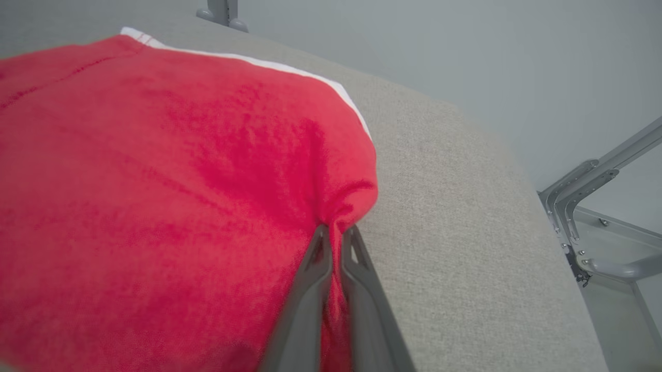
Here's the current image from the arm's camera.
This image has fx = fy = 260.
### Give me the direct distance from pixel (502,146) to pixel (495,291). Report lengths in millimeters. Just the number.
196

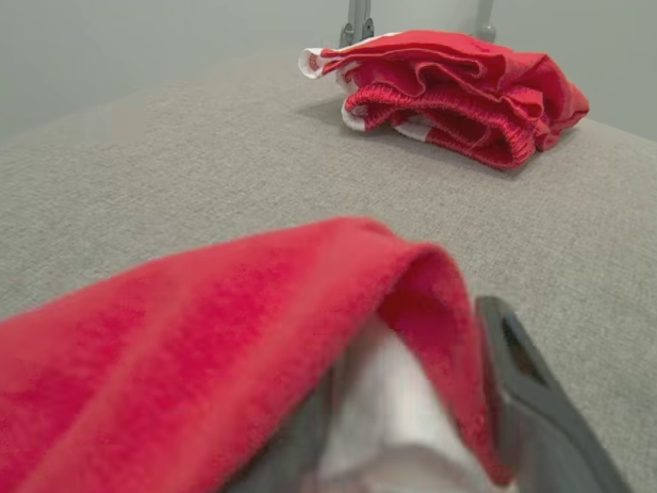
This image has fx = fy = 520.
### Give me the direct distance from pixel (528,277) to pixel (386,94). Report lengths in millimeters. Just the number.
146

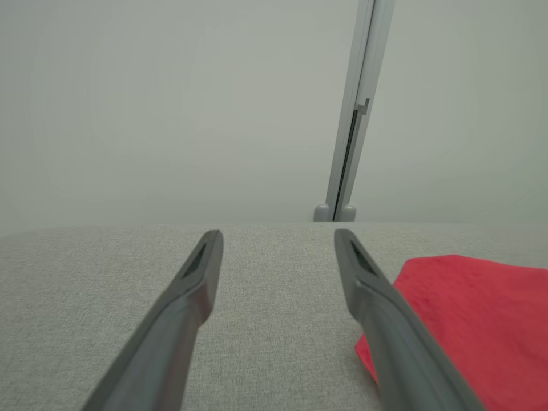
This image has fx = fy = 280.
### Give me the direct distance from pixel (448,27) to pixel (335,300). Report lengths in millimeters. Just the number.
624

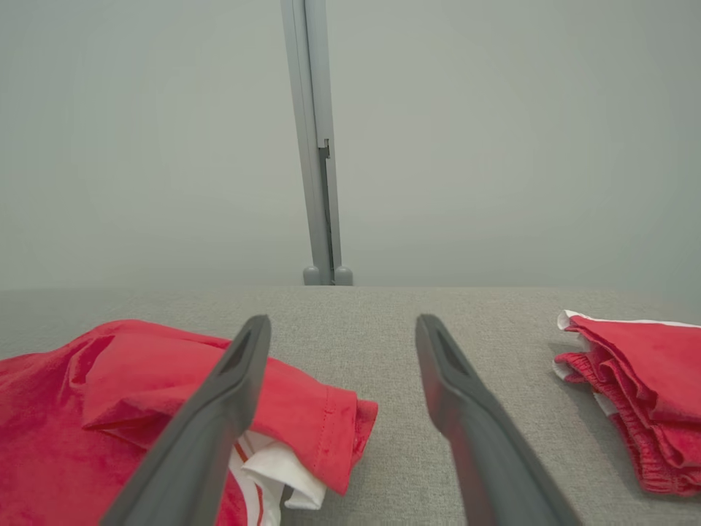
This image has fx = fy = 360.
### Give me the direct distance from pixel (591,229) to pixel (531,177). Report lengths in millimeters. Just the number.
160

